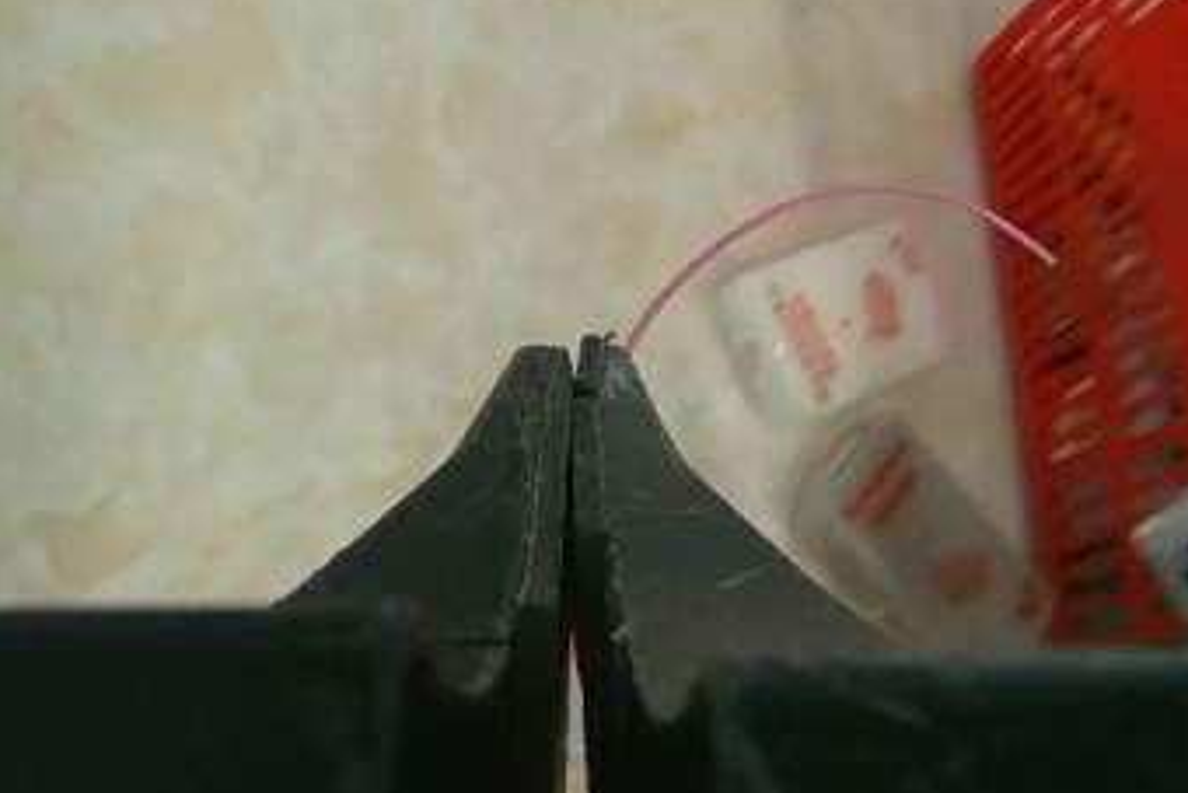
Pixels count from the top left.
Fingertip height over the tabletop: 13.4 inches.
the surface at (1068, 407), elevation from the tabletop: 1.5 inches.
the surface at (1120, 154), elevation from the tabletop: 4.0 inches.
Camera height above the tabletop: 18.3 inches.
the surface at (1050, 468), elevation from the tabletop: 0.8 inches.
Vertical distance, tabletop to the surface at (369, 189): 0.0 inches.
